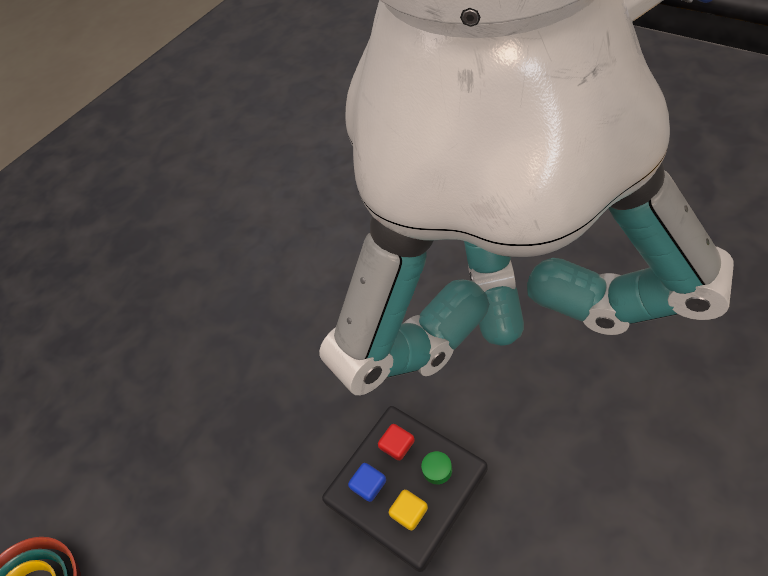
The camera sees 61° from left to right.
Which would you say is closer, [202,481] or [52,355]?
[202,481]

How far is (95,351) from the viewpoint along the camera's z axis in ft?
2.459

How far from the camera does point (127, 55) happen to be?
2.999 m

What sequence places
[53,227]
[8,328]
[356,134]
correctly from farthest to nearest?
[53,227]
[8,328]
[356,134]

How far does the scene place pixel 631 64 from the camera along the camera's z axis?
152 mm

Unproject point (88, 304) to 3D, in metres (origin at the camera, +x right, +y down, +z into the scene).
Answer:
(-0.360, 0.020, 0.794)

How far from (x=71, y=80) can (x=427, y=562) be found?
3.037 m

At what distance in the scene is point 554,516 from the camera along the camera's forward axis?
1.851 ft

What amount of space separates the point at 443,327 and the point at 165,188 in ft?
2.489

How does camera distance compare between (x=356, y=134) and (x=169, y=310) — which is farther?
(x=169, y=310)

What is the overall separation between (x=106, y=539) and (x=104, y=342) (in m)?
0.232

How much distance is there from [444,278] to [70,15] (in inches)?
132.29

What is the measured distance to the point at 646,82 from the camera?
0.158 meters

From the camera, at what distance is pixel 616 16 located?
147 millimetres

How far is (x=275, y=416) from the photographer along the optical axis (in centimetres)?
66.4

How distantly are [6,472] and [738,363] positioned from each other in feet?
2.424

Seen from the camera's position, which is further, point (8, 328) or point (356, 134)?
point (8, 328)

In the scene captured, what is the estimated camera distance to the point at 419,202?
0.163 metres

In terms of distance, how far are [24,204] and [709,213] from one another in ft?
2.946

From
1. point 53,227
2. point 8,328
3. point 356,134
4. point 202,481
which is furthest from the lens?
point 53,227

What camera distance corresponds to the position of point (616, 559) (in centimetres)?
53.7

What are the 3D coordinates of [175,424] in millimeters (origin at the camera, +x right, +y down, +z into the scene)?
(-216, 142, 676)

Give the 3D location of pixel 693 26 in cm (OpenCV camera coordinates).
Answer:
(49.6, -41.9, 104.5)
